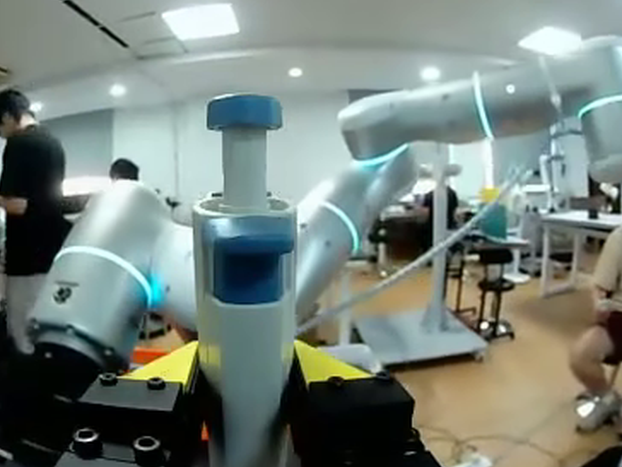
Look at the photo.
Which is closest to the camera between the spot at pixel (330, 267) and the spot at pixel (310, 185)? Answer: the spot at pixel (330, 267)
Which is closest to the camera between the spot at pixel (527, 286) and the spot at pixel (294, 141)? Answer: the spot at pixel (527, 286)
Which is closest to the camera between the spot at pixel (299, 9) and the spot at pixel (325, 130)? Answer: the spot at pixel (299, 9)
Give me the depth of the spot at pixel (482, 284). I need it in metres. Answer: 2.45 m
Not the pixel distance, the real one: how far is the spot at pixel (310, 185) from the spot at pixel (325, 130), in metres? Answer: 0.86 m
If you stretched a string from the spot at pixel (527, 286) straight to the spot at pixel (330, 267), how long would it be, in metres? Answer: 3.90 m
